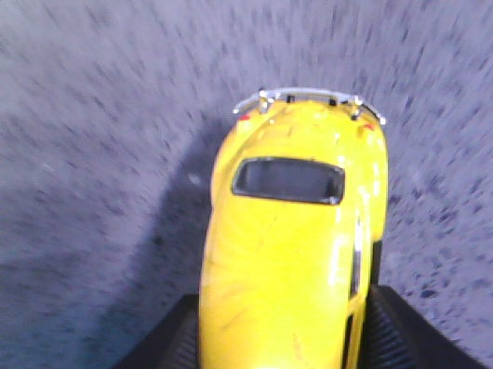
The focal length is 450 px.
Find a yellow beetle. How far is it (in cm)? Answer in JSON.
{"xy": [296, 227], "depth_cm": 10.0}
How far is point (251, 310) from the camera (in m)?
0.098
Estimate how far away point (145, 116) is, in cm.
16.4
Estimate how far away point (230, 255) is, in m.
0.101
